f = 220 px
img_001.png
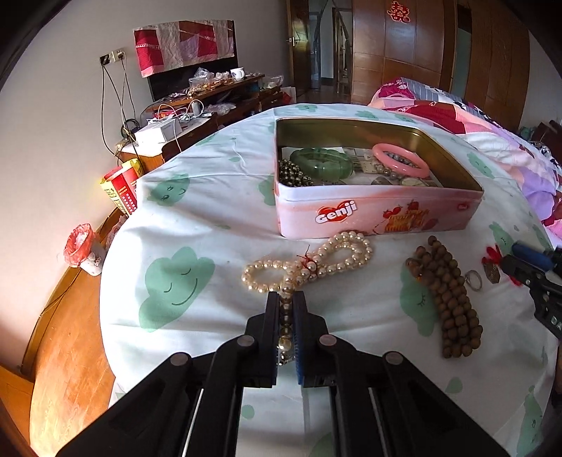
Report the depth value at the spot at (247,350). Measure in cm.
7.0 centimetres

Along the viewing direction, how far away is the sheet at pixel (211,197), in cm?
19.1 centimetres

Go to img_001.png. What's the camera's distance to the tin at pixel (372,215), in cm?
14.7 centimetres

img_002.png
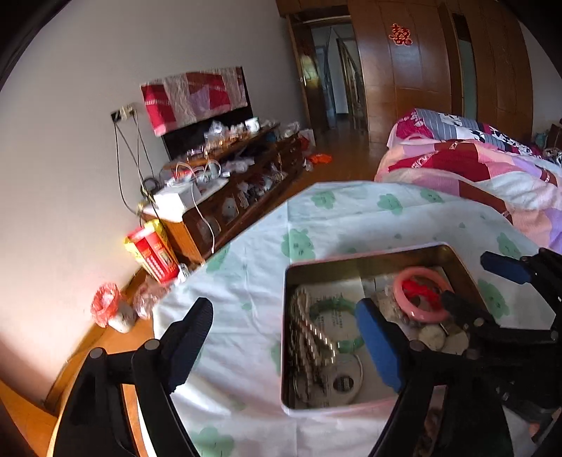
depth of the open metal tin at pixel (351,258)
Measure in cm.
22.0 centimetres

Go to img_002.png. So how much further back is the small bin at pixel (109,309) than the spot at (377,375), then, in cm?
62.9 centimetres

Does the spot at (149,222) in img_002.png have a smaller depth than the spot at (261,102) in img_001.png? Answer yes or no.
Yes

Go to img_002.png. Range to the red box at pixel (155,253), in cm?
104.3 centimetres

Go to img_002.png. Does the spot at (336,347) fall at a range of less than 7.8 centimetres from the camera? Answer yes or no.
No

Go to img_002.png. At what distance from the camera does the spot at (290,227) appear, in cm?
33.5 centimetres

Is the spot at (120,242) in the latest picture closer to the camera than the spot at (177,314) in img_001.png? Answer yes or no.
No

